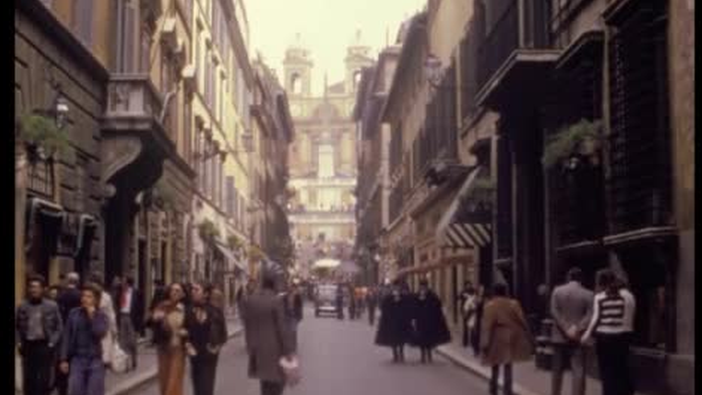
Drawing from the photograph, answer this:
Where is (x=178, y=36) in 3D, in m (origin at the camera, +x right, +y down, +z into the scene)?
(-4.79, -4.46, 37.30)

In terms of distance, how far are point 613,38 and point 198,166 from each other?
28.1 m

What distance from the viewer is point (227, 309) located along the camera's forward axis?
61.4 m

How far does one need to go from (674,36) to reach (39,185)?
32.9 ft

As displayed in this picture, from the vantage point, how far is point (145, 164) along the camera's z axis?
2818cm

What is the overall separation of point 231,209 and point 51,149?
139 ft

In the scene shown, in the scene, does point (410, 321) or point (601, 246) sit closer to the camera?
point (601, 246)

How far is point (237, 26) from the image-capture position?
6161cm

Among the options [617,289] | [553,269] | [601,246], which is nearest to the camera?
[617,289]

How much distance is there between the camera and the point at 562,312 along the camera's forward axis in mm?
16762

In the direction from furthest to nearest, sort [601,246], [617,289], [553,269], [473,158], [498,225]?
[473,158] → [498,225] → [553,269] → [601,246] → [617,289]

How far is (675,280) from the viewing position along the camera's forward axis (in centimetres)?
1649

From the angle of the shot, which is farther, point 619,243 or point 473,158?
point 473,158

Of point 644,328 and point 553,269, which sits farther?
point 553,269

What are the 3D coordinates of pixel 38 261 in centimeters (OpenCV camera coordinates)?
(-490, 100, 2115)

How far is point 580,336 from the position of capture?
16.5 meters

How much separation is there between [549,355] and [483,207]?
8.22m

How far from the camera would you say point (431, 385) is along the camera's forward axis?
21.1m

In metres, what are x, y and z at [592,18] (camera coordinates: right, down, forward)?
(3.63, -2.69, 20.24)

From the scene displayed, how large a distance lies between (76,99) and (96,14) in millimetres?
2340

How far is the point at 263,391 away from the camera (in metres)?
14.7

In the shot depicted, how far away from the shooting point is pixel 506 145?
2707cm

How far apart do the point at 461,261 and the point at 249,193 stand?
40.0m
